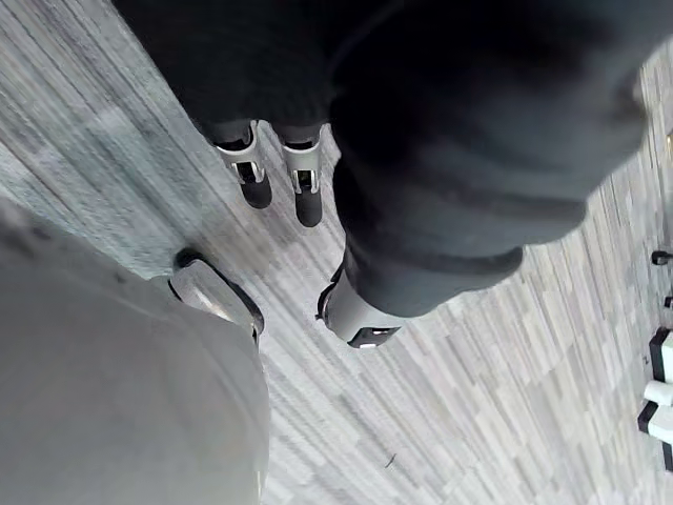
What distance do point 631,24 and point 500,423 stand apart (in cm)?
116.3

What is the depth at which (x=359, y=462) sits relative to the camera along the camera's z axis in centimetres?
80.9

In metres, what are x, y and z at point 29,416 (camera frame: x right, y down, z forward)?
(-0.077, 0.037, 0.076)

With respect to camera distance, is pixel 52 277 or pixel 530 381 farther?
pixel 530 381

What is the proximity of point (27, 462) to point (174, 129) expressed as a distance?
0.525 m

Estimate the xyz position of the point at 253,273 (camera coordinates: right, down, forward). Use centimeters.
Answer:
(-17.0, 1.6, 58.8)

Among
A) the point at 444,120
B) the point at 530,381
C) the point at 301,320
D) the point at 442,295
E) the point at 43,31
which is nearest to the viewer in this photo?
the point at 444,120

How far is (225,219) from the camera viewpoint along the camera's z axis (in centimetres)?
54.9

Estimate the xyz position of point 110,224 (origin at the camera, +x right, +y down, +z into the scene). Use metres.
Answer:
(-0.355, -0.061, 0.480)

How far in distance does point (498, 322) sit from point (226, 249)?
2.474 feet

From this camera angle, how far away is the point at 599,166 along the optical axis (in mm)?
53

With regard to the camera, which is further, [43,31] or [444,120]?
[43,31]

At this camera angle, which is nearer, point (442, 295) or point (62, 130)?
point (442, 295)

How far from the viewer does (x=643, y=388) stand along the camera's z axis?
4.845 feet

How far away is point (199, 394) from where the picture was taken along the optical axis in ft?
0.445

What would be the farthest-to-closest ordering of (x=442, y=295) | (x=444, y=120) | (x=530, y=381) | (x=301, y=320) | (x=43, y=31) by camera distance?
1. (x=530, y=381)
2. (x=301, y=320)
3. (x=43, y=31)
4. (x=442, y=295)
5. (x=444, y=120)

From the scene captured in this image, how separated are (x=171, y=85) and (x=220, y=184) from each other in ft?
1.641

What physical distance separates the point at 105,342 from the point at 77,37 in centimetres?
52.5

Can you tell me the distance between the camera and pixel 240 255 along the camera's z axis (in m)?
0.571

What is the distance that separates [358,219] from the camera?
0.076m

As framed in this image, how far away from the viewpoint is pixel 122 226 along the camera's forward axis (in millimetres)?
488

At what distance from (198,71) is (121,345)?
9.4 centimetres

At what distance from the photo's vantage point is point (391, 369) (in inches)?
31.30
